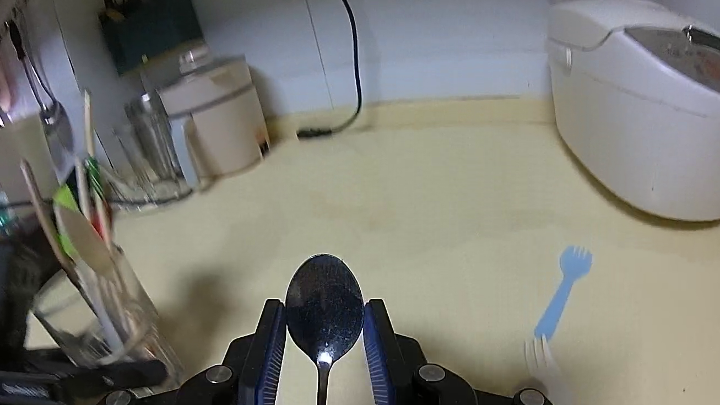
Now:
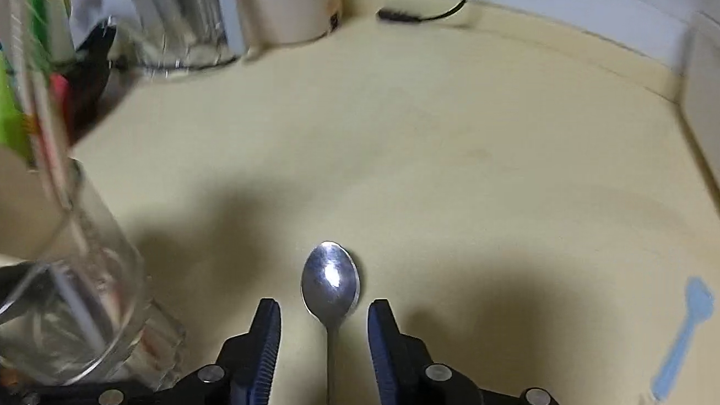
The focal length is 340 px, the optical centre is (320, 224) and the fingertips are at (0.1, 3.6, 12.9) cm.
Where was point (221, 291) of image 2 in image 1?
[202, 338]
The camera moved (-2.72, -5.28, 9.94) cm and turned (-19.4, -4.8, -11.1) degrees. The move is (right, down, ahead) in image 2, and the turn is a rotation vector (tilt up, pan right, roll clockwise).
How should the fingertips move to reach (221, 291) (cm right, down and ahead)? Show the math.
Same point in image 1: (202, 338)
Lens distortion: too large to triangulate
Depth ≈ 18.3 cm
Right of the camera ≈ -5.6 cm
Down from the camera ≈ 3.8 cm
Offset = (right, down, depth) − fingertips = (-5.6, 3.8, 18.3) − (0.1, 3.6, 12.9) = (-5.7, 0.2, 5.4) cm
Between the fingers? no
